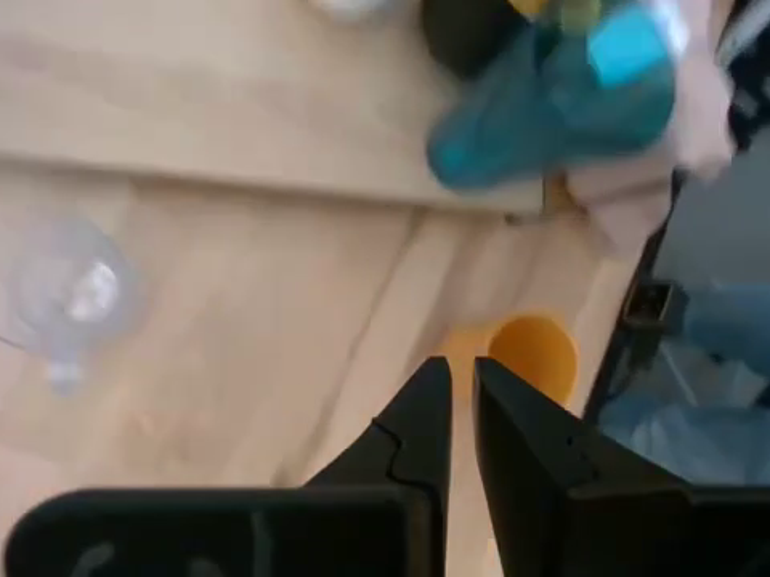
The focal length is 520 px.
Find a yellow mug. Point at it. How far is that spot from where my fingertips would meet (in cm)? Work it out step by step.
Where the fingertips would meet: pixel (463, 384), depth ≈ 11.0 cm
Yellow mug: pixel (526, 338), depth ≈ 39.7 cm
Forward = object depth - fingertip depth = 39.7 - 11.0 = 28.7 cm
Right of the fingertips ≈ 7.5 cm
Down from the fingertips ≈ 1.6 cm
Distance = √(forward² + right² + down²) = √(28.7² + 7.5² + 1.6²) = 29.7 cm
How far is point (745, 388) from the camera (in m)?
1.64
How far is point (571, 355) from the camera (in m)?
0.36
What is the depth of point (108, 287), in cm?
34.4
